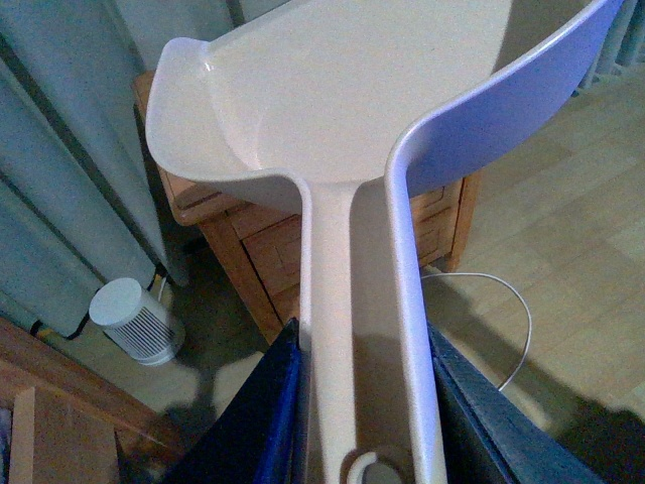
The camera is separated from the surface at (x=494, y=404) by 0.070 m.
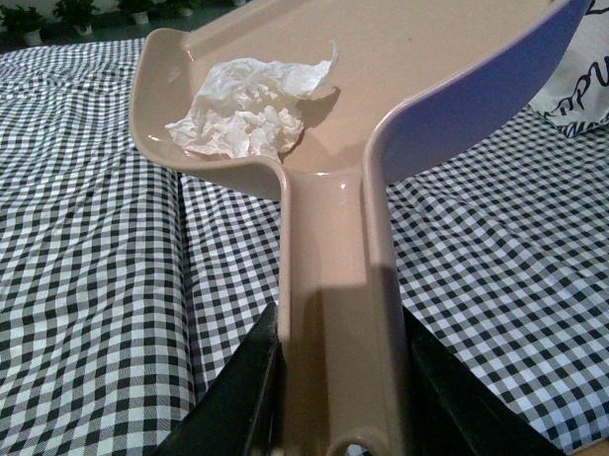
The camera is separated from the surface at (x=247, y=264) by 0.536 m.
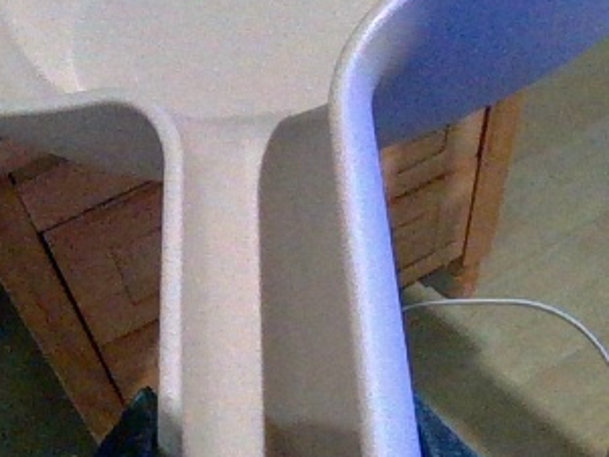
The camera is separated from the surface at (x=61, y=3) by 0.242 m.
